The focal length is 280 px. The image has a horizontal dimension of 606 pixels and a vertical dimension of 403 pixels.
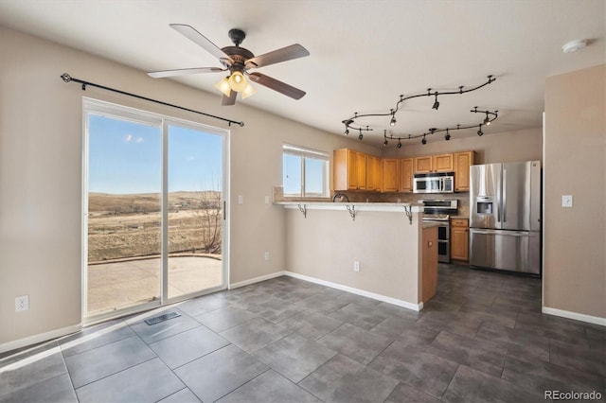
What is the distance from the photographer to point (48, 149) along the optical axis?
245cm

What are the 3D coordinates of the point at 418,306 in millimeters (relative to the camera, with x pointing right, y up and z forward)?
(1299, -1183, 3092)

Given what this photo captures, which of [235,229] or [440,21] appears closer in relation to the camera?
[440,21]

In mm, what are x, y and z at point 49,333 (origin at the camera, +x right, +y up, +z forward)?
(-2242, -1169, 2443)

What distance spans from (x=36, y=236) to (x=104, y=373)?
1354mm

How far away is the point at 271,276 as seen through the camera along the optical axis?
14.3 ft

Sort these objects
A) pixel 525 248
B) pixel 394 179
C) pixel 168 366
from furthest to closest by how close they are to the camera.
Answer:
1. pixel 394 179
2. pixel 525 248
3. pixel 168 366

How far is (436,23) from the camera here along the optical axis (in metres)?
2.13

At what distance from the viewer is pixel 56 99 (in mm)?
2482

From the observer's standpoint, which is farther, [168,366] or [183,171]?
[183,171]

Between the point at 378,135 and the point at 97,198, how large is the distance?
5.00 m

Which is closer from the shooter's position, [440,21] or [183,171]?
[440,21]

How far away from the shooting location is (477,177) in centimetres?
507

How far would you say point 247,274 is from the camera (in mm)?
4059

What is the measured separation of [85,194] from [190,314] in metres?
1.61

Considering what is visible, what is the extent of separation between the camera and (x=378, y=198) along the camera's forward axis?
23.6ft

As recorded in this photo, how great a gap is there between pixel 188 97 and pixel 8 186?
6.31 ft

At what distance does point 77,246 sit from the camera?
2.60 metres

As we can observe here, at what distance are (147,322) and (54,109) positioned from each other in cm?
217

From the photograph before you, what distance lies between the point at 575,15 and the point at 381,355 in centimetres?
292

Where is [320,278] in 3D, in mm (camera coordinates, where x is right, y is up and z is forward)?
(259, -1141, 4082)

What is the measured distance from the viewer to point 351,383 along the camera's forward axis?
6.07ft

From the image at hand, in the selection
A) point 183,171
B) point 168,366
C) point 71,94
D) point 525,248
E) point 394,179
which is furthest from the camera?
point 394,179
